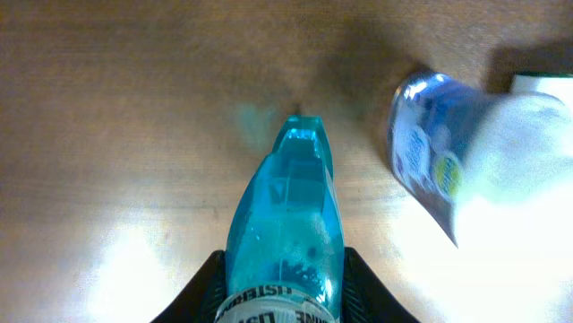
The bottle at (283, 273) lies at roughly 7.5 cm from the camera.
